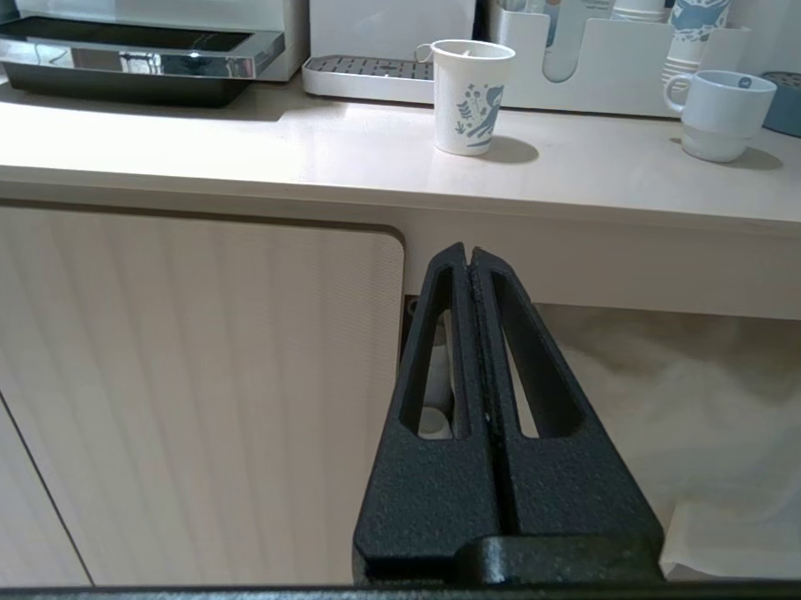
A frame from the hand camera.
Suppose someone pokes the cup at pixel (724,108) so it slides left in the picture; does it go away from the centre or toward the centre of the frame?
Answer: toward the centre
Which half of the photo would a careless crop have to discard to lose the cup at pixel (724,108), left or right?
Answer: right
